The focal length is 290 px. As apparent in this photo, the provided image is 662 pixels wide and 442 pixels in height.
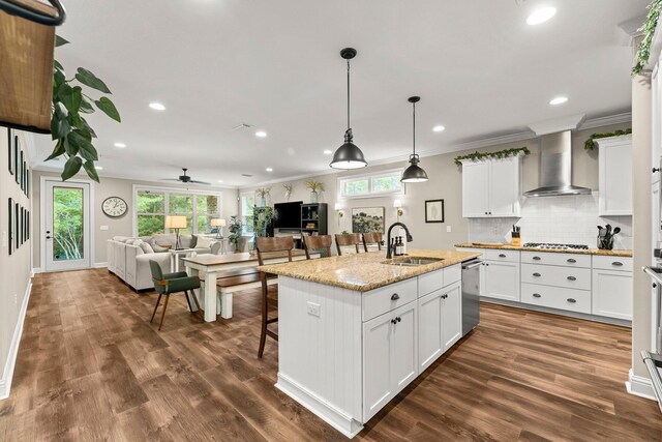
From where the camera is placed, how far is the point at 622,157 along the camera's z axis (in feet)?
12.0

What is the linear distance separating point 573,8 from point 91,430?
4.19 metres

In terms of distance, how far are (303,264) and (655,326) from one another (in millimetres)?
2391

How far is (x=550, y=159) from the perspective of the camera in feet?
13.8

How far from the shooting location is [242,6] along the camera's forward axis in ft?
6.44

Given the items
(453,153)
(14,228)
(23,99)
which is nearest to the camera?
(23,99)

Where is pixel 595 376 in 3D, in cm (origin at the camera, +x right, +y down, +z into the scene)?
(220, 129, 244)

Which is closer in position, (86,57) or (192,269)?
(86,57)

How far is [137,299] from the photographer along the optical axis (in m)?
4.81

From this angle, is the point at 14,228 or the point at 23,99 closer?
the point at 23,99

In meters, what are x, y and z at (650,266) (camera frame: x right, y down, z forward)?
(2.05, 0.29, 1.88)

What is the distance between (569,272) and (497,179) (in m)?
1.65

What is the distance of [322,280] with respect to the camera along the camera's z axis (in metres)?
1.87

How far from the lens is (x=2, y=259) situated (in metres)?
2.40

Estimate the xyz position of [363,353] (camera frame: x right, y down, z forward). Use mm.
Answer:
(193, 783, 1735)

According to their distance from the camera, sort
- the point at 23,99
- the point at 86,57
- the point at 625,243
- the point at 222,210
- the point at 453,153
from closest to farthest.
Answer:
the point at 23,99, the point at 86,57, the point at 625,243, the point at 453,153, the point at 222,210

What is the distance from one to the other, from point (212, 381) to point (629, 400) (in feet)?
10.3

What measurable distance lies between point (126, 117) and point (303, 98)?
2.44m

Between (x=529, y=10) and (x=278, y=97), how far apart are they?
2.35m

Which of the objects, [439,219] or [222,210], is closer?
[439,219]

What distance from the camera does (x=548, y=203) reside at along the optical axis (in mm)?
4434

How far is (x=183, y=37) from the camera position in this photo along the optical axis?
226 centimetres

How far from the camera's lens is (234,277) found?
4.25 metres
